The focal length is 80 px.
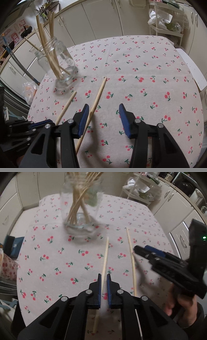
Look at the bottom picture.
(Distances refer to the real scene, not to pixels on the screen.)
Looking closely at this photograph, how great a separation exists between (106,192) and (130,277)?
41.97 inches

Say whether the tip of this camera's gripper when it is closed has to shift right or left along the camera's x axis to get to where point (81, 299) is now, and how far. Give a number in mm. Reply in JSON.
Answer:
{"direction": "left", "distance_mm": 20}

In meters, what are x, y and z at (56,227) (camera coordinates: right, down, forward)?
(-0.107, -0.068, 0.155)

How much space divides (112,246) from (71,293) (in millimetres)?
123

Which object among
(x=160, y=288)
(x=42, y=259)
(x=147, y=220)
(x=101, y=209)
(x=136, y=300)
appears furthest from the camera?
(x=147, y=220)

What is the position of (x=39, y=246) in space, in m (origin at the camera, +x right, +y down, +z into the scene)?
(-0.131, -0.020, 0.127)

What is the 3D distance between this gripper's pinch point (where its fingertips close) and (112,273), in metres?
0.024

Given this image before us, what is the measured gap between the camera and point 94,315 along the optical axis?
0.106 m

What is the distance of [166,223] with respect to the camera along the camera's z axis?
63.2 cm

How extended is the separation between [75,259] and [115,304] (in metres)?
0.104

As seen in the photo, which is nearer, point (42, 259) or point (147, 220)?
point (42, 259)

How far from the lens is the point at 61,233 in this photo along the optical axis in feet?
0.500

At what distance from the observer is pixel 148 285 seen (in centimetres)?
15.5

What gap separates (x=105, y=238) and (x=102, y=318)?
0.164 meters

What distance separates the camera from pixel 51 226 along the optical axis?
0.152 m

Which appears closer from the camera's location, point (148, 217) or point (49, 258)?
point (49, 258)

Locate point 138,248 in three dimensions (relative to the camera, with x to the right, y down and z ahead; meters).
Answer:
(0.073, -0.016, 0.150)

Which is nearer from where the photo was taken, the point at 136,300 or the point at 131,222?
the point at 136,300

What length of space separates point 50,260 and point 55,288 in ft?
0.174

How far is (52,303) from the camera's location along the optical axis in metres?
0.095

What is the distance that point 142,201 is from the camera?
2.267 ft

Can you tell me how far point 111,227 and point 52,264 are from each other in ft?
0.529

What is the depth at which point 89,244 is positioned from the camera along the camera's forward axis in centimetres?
16.0

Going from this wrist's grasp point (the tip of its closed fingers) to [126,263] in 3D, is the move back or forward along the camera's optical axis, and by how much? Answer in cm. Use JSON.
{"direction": "forward", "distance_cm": 3.2}

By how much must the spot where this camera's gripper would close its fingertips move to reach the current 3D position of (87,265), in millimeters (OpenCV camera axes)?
(-27, -18, 11)

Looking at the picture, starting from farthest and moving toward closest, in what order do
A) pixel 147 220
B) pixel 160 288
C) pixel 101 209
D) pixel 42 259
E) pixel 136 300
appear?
pixel 147 220
pixel 101 209
pixel 160 288
pixel 42 259
pixel 136 300

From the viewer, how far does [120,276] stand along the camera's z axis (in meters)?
0.148
